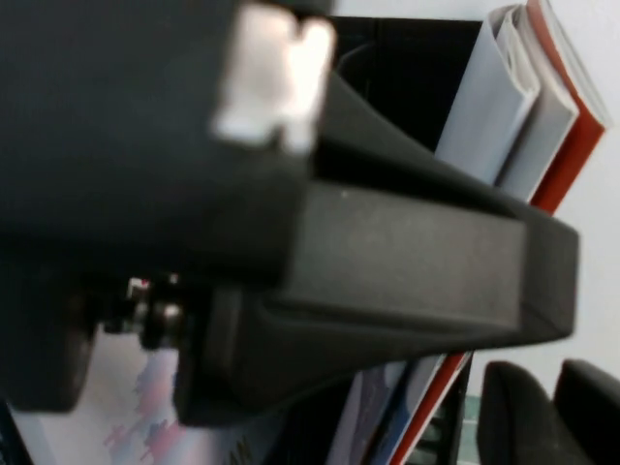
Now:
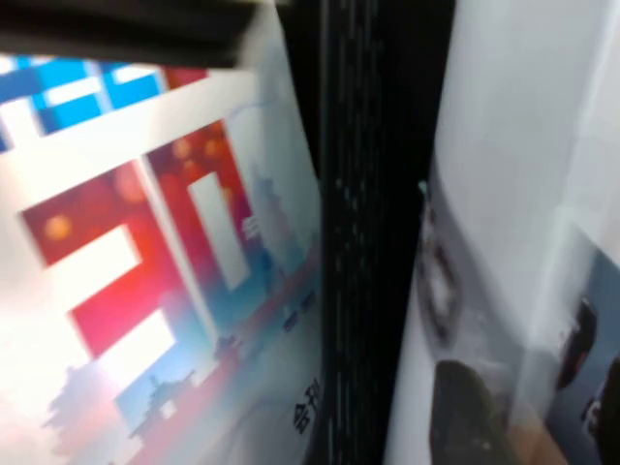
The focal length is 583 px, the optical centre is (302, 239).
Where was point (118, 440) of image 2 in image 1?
[165, 401]
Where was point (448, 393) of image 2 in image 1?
on the gripper
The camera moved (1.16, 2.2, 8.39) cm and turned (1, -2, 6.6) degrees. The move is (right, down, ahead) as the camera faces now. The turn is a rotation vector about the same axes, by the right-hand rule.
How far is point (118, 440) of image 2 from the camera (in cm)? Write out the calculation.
Same point in image 1: (165, 401)
Lens distortion: small
Corrected for the turn = (165, 401) rotated by (-1, 2, -6.6) degrees = (206, 424)
Shift in x = 206 - 118 = 88 px
Pixels from centre = 206 - 302 = -96 px
Depth = (focal length * move right - pixels from centre * move ahead) / shift = (583 * 1.16 - (-96) * 8.39) / 88 = (676.28 - (-805.44)) / 88 = 1481.72 / 88 = 16.8 cm
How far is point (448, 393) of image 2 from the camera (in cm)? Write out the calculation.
Same point in image 1: it moves with the camera, so can't triangulate
Depth by eye ≈ 9.8 cm
